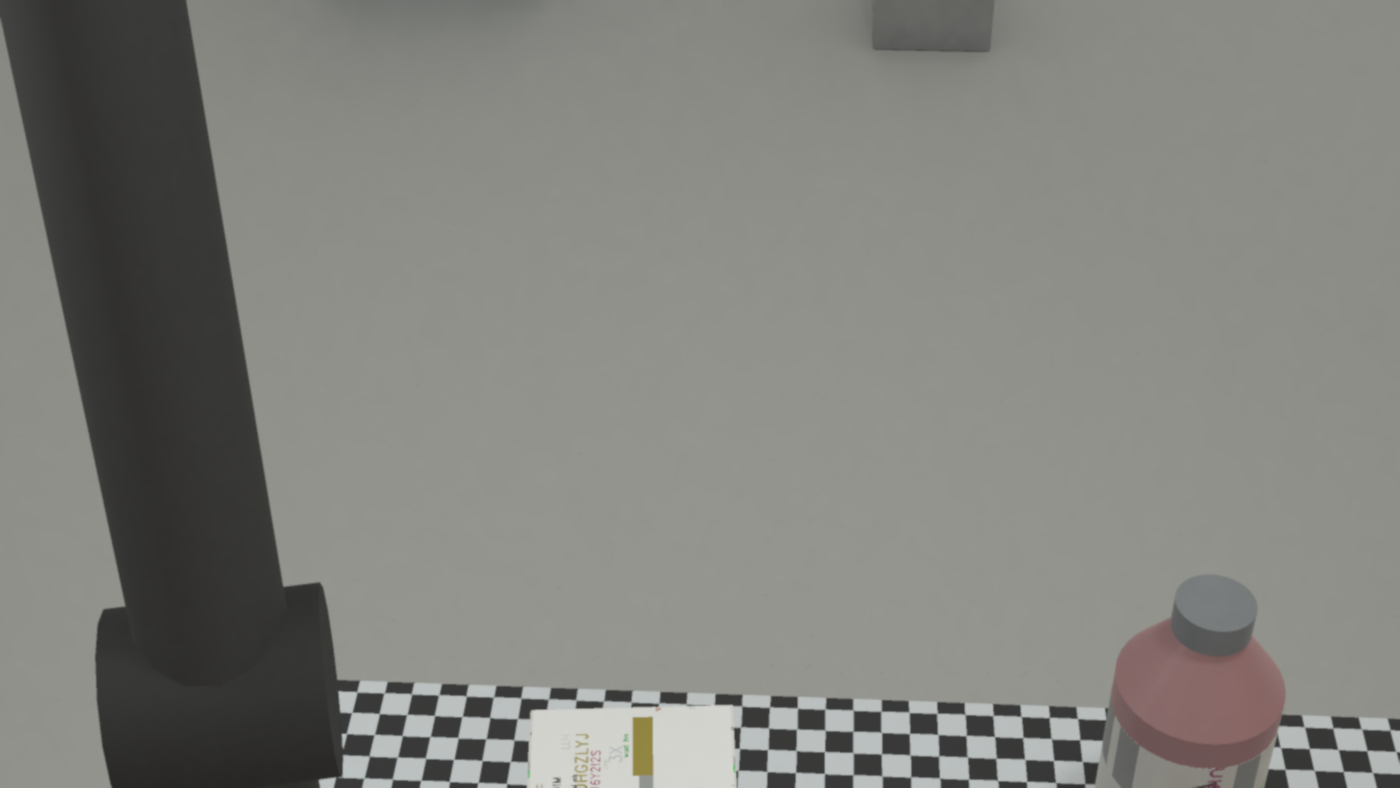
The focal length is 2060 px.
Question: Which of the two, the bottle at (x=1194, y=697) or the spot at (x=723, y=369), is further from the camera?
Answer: Of the bottle at (x=1194, y=697) and the spot at (x=723, y=369), the more remote from the camera is the spot at (x=723, y=369).

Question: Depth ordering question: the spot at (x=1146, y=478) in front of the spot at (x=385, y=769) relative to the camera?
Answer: No

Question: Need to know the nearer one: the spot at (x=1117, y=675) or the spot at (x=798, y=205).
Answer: Between the spot at (x=1117, y=675) and the spot at (x=798, y=205), the one more in the foreground is the spot at (x=1117, y=675).

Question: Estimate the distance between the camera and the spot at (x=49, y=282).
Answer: From the lens, the spot at (x=49, y=282) is about 2.30 metres away.

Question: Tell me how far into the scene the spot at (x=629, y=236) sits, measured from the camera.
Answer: The picture puts the spot at (x=629, y=236) at a depth of 2.35 metres.

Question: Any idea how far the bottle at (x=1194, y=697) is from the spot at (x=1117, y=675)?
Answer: A straight line from the bottle at (x=1194, y=697) to the spot at (x=1117, y=675) would be 0.04 metres long.

